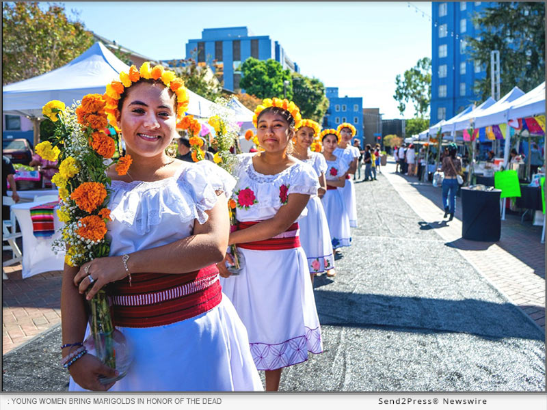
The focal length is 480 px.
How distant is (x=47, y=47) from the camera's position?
15258 mm

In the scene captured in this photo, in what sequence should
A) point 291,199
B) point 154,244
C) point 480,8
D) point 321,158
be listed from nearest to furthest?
point 154,244 < point 291,199 < point 321,158 < point 480,8

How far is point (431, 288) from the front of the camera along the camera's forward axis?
6.10m

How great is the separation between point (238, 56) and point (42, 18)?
57.3 meters

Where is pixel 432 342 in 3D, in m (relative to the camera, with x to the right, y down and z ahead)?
(1.45, 1.25, 4.37)

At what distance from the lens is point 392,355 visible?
161 inches

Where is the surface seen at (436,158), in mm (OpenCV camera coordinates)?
(8926, -2526, 26203)

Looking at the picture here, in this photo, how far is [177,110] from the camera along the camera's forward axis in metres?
2.13

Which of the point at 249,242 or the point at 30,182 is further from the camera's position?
the point at 30,182

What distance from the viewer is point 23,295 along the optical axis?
5883 mm

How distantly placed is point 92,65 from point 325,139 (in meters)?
3.95

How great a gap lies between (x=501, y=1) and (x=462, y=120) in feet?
55.9

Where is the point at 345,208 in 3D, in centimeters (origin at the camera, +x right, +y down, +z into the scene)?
(117, 6, 777)

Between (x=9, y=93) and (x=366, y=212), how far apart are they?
9278 millimetres

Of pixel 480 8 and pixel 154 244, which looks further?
pixel 480 8

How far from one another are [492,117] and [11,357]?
11.3 metres

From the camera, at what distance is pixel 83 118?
1.84 metres

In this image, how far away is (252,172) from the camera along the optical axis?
3.45 m

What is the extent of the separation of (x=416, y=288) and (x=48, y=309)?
14.5ft

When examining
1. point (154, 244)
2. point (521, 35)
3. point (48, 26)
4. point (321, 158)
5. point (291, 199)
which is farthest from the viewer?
point (521, 35)

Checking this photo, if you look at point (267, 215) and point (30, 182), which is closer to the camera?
point (267, 215)

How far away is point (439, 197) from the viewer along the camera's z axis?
57.5 ft

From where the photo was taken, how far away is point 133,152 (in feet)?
6.52
